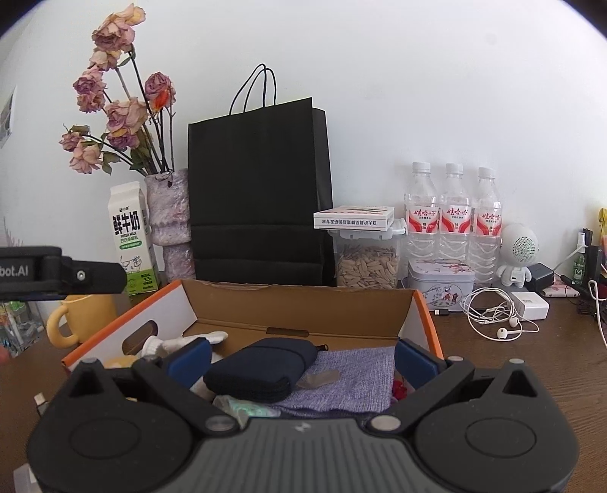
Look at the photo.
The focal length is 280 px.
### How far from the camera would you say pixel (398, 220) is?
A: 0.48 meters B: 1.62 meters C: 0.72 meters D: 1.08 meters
A

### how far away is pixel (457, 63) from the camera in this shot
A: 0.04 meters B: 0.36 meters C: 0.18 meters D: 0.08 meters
B

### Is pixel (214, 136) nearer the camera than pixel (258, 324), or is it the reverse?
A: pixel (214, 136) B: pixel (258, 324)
B

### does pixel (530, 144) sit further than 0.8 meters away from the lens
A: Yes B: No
B

